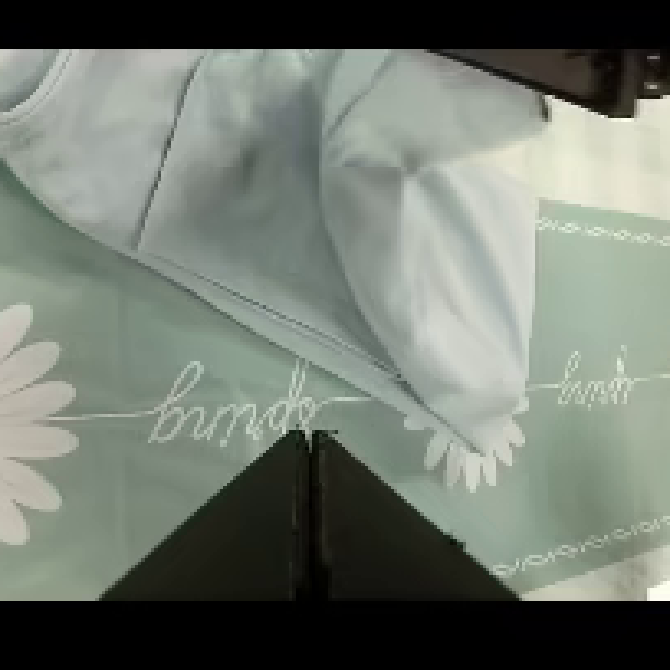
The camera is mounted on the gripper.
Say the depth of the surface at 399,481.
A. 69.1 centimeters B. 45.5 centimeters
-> B. 45.5 centimeters
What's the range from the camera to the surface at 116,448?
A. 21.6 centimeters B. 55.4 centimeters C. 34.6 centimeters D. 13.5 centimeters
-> C. 34.6 centimeters
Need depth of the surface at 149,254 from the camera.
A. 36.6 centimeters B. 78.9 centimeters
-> A. 36.6 centimeters
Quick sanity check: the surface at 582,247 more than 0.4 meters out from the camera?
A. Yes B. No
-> A. Yes
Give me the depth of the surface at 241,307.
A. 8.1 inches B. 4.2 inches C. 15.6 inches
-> C. 15.6 inches
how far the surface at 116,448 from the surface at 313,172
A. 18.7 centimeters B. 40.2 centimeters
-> A. 18.7 centimeters
